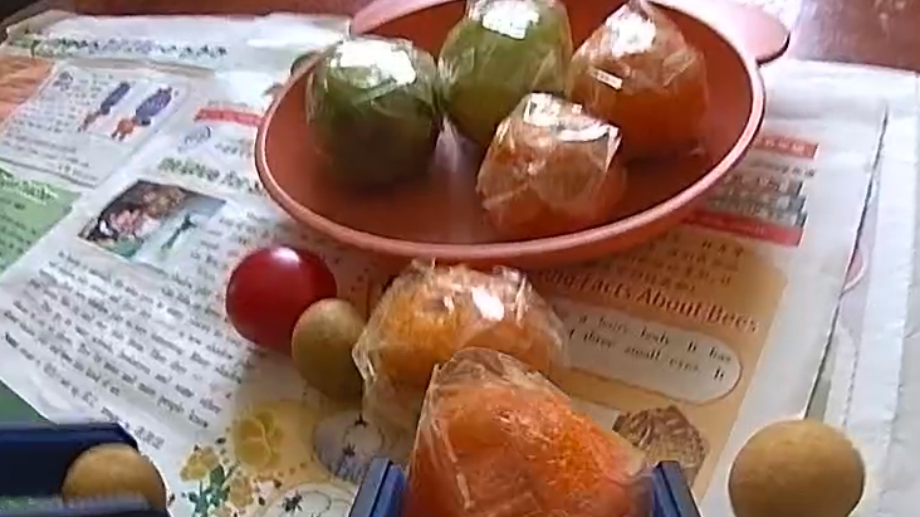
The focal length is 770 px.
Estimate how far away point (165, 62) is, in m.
0.340
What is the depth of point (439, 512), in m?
0.102
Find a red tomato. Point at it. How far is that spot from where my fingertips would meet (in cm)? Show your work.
Where the fingertips would meet: at (529, 507), depth ~ 12.9 cm
Red tomato: at (277, 284), depth ~ 19.1 cm
Forward = object depth - fingertip depth = 19.1 - 12.9 = 6.2 cm
Right of the fingertips ~ -6.4 cm
Down from the fingertips ~ -3.9 cm
Distance = sqrt(forward**2 + right**2 + down**2) = sqrt(6.2**2 + (-6.4)**2 + (-3.9)**2) = 9.7 cm
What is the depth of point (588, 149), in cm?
18.7
